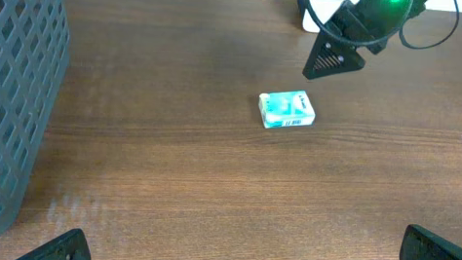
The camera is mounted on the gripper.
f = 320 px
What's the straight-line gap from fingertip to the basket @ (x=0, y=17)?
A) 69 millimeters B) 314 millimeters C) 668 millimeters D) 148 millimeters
B
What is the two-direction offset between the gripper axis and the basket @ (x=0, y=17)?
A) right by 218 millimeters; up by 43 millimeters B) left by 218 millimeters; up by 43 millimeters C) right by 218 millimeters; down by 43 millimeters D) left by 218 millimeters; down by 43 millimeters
B
